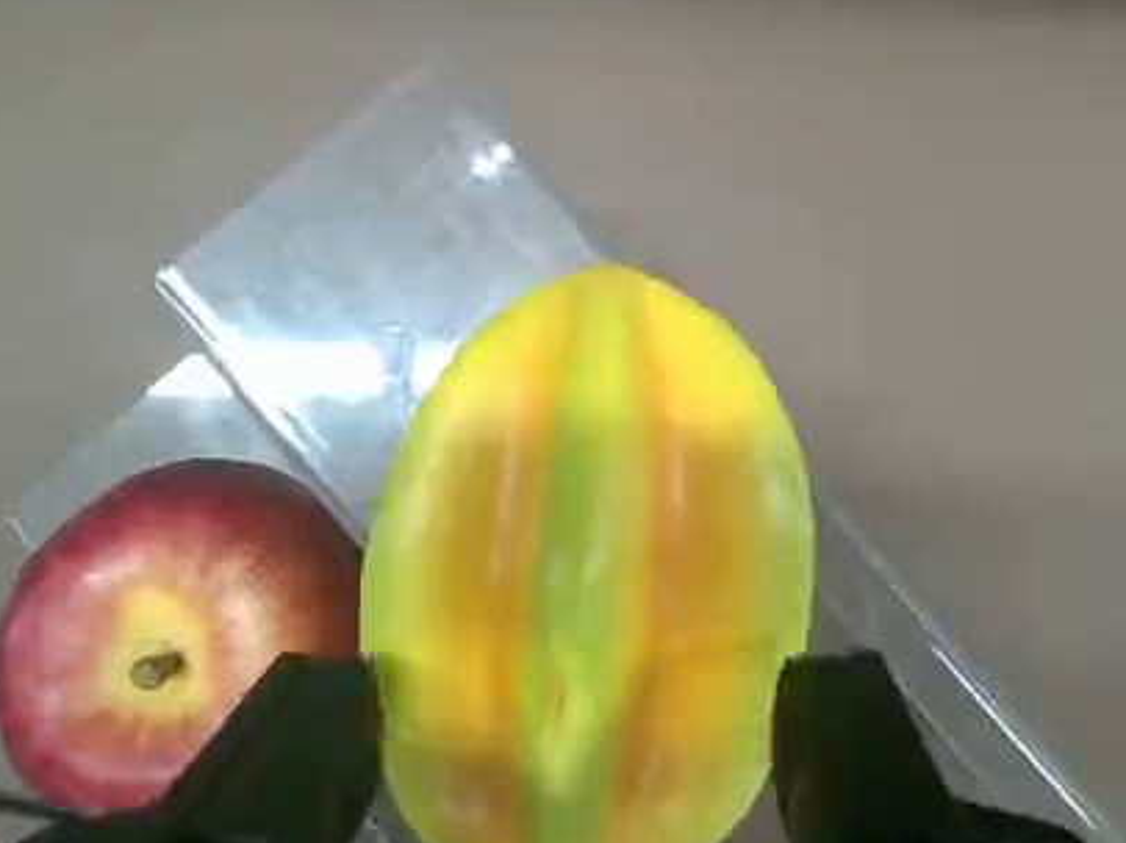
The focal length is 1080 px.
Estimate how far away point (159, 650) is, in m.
0.201
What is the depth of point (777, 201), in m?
0.374
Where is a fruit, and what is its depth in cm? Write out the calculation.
Position in the image: (148, 616)
Edge pixels: (3, 737), (319, 507)
Size in pixels = √((319 − 3)² + (737 − 507)²) = 391 px
Real size ≈ 7.1 cm
Depth = focal length × real size ÷ size in pixels = 1080 × 7.1 ÷ 391 = 19.6 cm
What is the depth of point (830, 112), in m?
0.376
